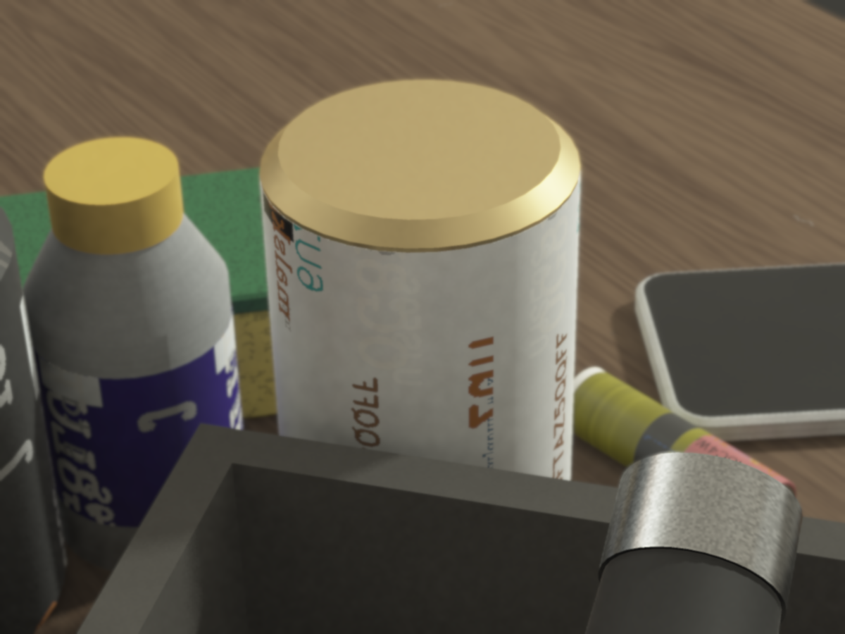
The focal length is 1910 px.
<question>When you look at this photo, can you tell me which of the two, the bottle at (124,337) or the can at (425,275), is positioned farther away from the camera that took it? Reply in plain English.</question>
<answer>Between the bottle at (124,337) and the can at (425,275), the object deeper in the scene is the bottle.</answer>
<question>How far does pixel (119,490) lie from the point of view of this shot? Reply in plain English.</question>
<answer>The camera is separated from pixel (119,490) by 45.1 centimeters.</answer>
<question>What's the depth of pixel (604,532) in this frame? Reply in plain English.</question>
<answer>Pixel (604,532) appears at a camera distance of 36.7 centimeters.</answer>
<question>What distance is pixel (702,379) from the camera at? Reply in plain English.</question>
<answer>The range from the camera to pixel (702,379) is 51.4 centimeters.</answer>
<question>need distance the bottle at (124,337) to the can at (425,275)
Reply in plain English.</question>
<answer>A straight line from the bottle at (124,337) to the can at (425,275) would be 8.9 centimeters long.</answer>
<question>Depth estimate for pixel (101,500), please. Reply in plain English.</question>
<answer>Pixel (101,500) sits 45.4 centimeters from the camera.</answer>
